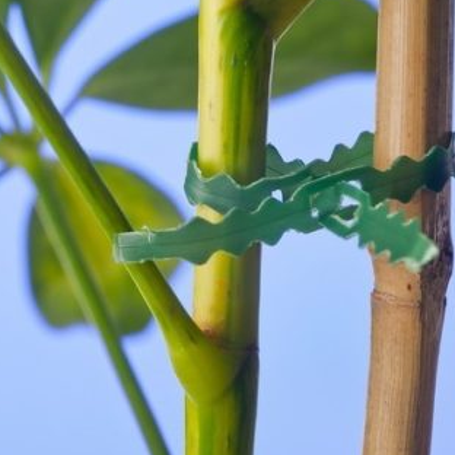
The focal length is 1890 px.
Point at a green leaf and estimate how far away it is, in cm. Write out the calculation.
Location: (295, 57)
Opposite edges: (82, 92), (374, 31)
Size in the image = sqrt((374 - 82)^2 + (92 - 31)^2) = 298 px
Actual size ≈ 4.9 cm
Depth = focal length * actual size / size in the image = 1890 * 4.9 / 298 = 31.1 cm
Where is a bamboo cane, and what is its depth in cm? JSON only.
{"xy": [400, 286], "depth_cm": 26.5}
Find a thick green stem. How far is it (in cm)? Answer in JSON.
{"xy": [229, 274], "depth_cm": 26.9}
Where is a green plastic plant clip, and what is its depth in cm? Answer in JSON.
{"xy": [304, 207], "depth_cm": 26.3}
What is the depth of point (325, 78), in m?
0.310
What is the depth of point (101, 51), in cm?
30.8
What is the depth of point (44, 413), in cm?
31.0
